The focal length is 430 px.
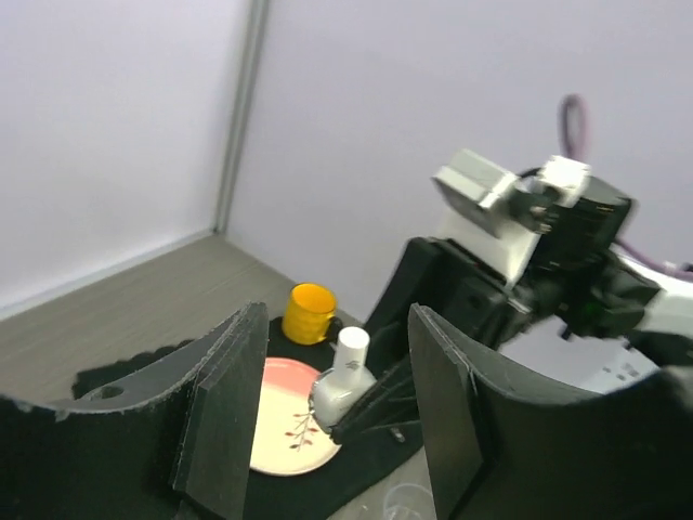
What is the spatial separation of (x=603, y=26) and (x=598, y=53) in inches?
1.36

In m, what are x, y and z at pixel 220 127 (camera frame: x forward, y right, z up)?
(0.917, -0.275, 0.292)

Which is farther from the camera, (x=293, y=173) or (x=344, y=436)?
(x=293, y=173)

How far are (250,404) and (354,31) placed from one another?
2.582 feet

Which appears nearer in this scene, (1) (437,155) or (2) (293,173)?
(1) (437,155)

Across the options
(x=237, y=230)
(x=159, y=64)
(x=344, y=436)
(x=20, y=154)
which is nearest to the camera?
(x=344, y=436)

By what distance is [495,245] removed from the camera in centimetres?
24.4

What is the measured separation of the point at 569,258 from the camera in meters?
0.279

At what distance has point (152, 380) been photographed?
0.080 m

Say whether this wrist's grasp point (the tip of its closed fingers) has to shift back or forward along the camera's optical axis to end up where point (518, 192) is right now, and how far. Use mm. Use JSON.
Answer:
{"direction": "forward", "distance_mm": 66}

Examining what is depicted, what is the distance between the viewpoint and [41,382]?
1.912ft

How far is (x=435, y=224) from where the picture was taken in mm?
811

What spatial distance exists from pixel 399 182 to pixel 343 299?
0.302 metres

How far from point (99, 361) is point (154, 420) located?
68.8 cm

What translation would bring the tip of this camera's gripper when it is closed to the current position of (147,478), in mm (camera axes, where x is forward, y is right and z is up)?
(-89, -25, -13)

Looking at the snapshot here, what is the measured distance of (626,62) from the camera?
0.598m

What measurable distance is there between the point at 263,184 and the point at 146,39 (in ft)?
1.212

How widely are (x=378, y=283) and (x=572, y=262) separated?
63.8cm

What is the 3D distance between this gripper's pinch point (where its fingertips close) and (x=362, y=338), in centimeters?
8.0

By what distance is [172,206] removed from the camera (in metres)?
0.909

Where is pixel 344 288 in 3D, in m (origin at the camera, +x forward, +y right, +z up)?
(0.959, -0.006, -0.059)

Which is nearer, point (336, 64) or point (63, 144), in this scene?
point (63, 144)

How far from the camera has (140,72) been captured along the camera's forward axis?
68.7 cm

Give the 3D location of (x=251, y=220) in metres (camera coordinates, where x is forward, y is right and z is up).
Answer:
(1.019, -0.229, 0.100)

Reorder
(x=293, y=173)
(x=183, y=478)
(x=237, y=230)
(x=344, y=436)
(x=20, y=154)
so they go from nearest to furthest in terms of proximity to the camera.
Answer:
(x=183, y=478) → (x=344, y=436) → (x=20, y=154) → (x=293, y=173) → (x=237, y=230)

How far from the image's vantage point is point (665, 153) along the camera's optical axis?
613 mm

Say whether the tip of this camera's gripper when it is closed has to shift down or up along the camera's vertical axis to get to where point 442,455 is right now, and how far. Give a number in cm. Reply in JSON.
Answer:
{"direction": "down", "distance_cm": 2.8}
